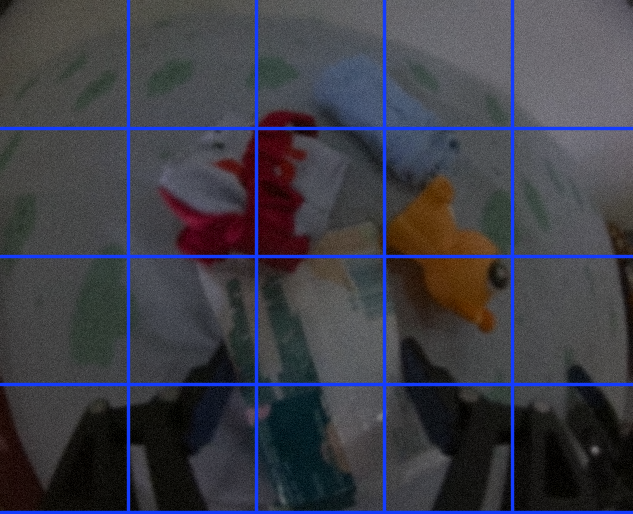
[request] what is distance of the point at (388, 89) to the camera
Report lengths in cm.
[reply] 16.7 cm
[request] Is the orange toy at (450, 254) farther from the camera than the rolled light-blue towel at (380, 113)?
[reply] No
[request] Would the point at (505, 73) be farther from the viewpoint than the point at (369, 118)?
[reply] Yes
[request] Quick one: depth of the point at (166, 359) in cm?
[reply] 11.0 cm
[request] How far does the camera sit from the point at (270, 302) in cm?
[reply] 11.1 cm
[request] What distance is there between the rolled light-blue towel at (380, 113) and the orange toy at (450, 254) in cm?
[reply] 10.9 cm
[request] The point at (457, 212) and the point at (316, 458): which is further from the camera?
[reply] The point at (457, 212)
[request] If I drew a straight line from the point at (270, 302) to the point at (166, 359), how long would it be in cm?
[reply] 6.1 cm
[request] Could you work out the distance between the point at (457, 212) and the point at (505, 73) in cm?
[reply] 33.6 cm
